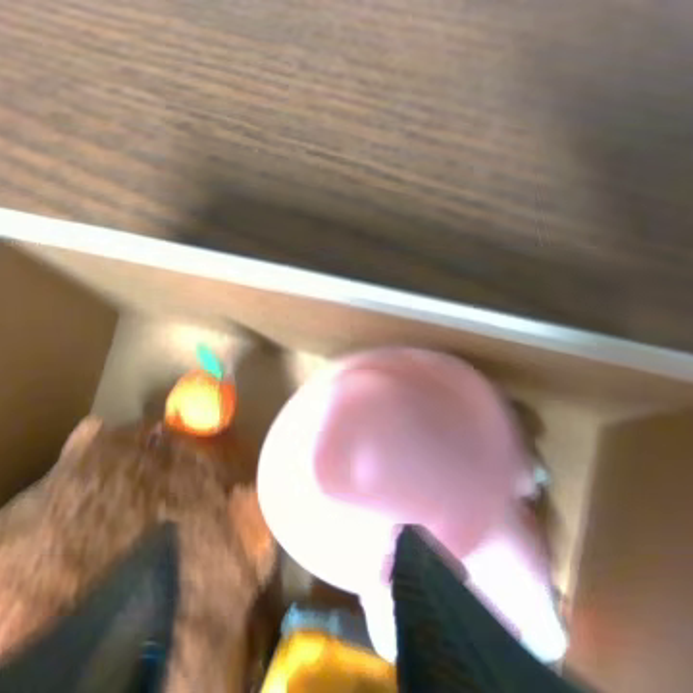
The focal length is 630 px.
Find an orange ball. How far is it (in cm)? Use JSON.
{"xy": [201, 405], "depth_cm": 18.5}
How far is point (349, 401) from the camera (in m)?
0.150
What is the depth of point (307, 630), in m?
0.180
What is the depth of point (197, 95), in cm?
26.0
